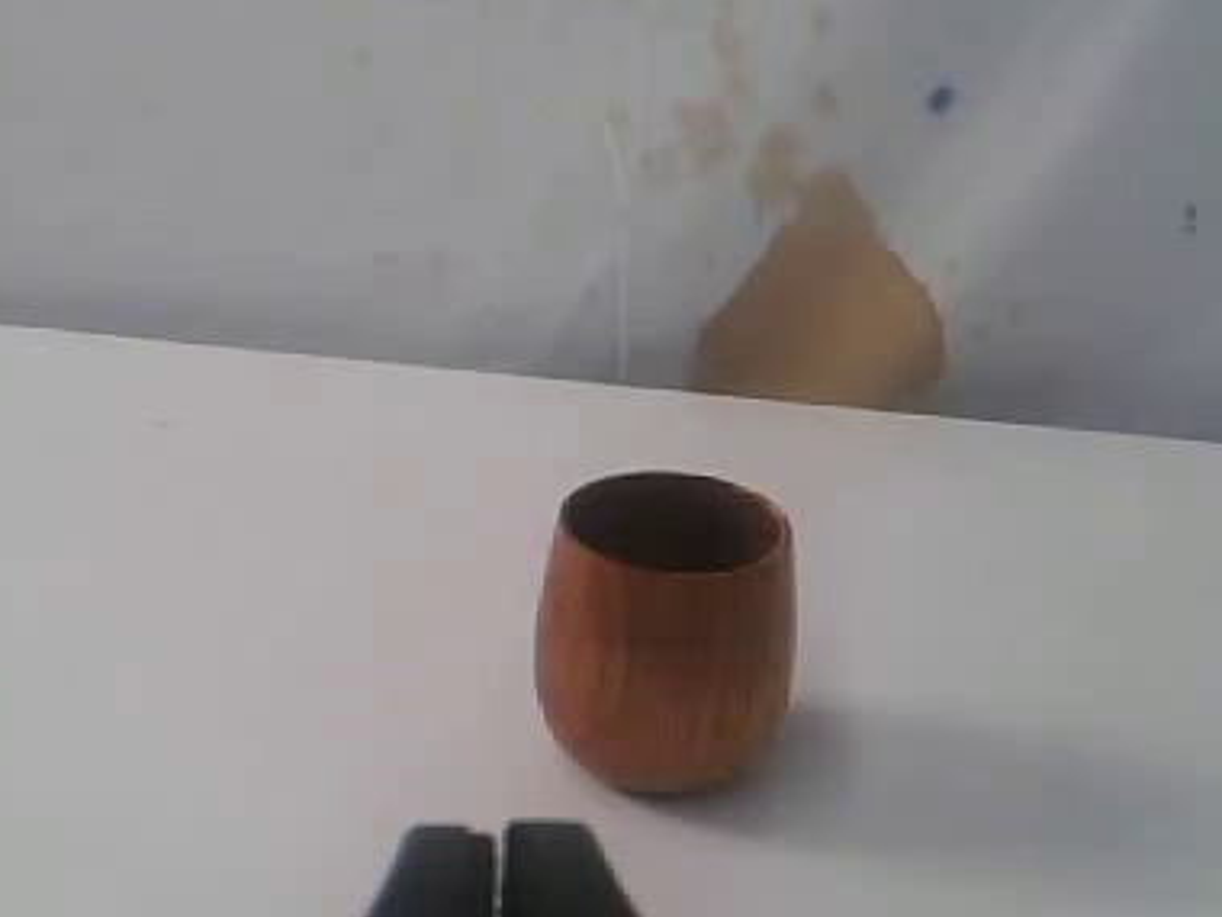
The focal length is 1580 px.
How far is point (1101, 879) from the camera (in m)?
0.437
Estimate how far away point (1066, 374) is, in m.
0.745
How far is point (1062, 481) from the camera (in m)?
0.680
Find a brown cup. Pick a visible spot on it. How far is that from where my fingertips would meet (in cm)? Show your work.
Where the fingertips would meet: at (492, 911), depth ≈ 12.0 cm
Brown cup: at (664, 641), depth ≈ 42.5 cm
Forward = object depth - fingertip depth = 42.5 - 12.0 = 30.5 cm
Right of the fingertips ≈ 5.0 cm
Down from the fingertips ≈ 0.9 cm
Total distance = √(forward² + right² + down²) = √(30.5² + 5.0² + 0.9²) = 30.9 cm
